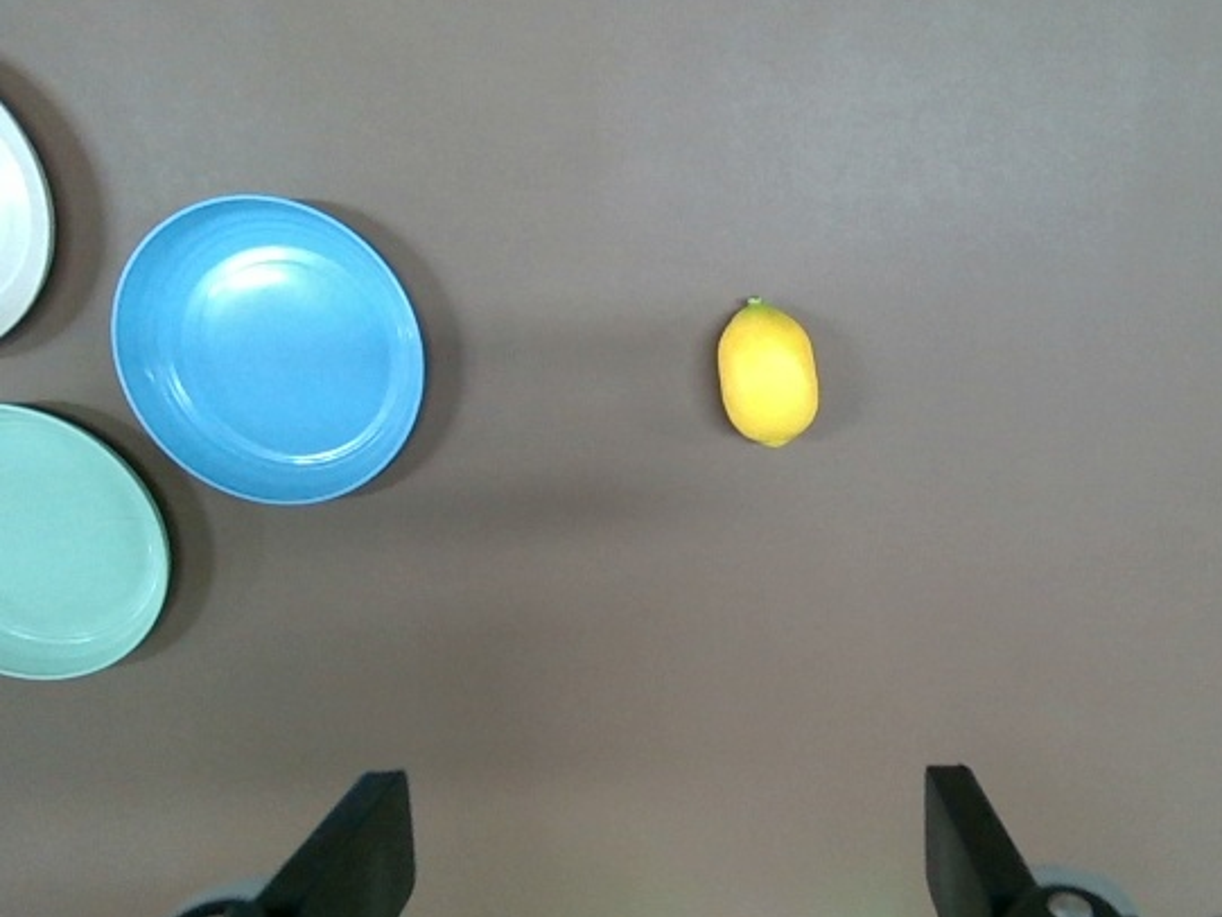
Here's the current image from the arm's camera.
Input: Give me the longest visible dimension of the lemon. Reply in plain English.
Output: Best guess, 87 millimetres.
